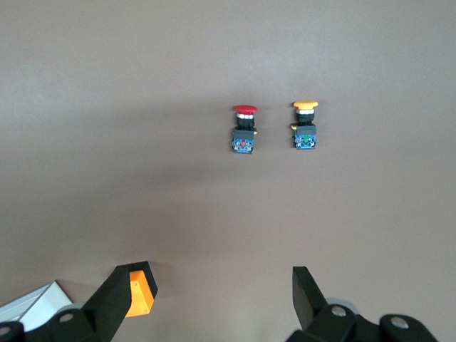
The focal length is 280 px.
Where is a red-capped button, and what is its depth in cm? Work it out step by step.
Pixel: (247, 110)
Endpoints: (235, 109), (257, 109)
Span in the image = 257 - 235 = 22 px
True span: about 3.5 cm
Depth = focal length * true span / span in the image = 280 * 3.5 / 22 = 44.5 cm
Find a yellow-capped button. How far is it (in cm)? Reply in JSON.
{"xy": [303, 105], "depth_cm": 43.6}
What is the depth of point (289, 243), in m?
0.54
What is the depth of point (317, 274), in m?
0.56
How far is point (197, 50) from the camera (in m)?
0.44
